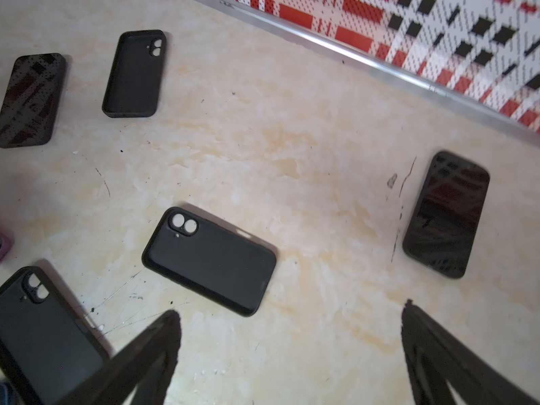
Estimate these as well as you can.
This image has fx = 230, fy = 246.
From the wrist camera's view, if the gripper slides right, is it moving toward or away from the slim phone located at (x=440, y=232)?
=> toward
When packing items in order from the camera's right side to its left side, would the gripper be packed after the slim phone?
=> yes
